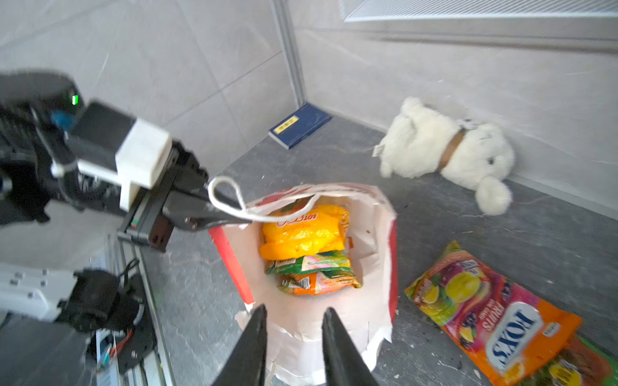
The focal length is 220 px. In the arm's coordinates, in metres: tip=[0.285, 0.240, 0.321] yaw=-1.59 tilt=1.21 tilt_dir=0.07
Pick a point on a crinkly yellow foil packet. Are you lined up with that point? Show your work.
Crinkly yellow foil packet: pixel (301, 234)
Spot straight below the gripper: (342, 376)
Error right in the image ≈ -0.030 m
Error up in the image ≈ 0.146 m
Image right, in the arm's axes = (cos(yaw), sin(yaw)) = (cos(-1.59), sin(-1.59)) = (-0.019, -1.000)
Image up, in the arm's axes = (-sin(yaw), cos(yaw)) = (1.000, -0.019)
Move = error right · image right + error up · image up = -0.030 · (-0.019, -1.000) + 0.146 · (1.000, -0.019) = (0.147, 0.027) m
Goal = tip + move = (0.285, 0.240) + (0.147, 0.027) = (0.432, 0.267) m
Length of the move = √(0.147² + 0.027²) = 0.149 m
Lined up (within 0.02 m)? 0.149 ≥ 0.02, so no
